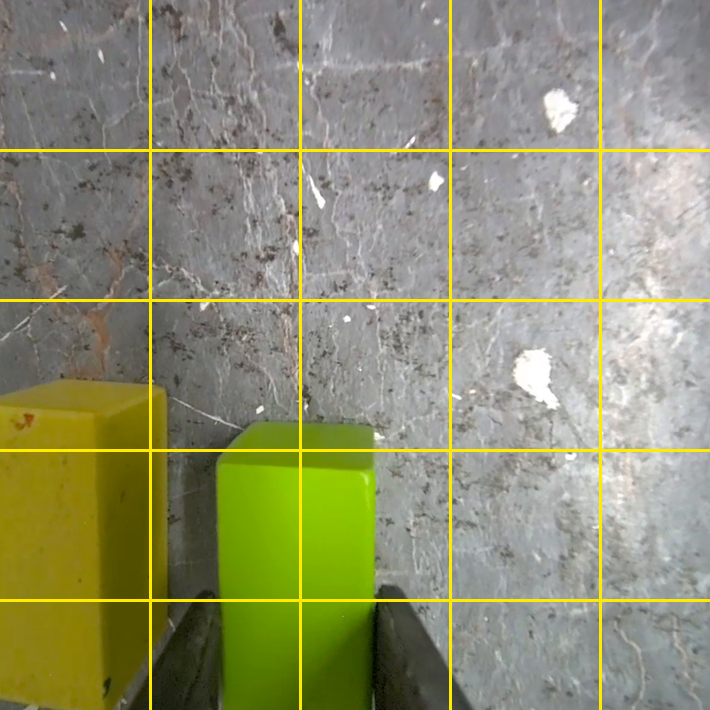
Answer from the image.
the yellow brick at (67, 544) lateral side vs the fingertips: left
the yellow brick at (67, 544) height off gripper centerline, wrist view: up 0.016 meters
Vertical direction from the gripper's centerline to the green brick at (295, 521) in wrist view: up
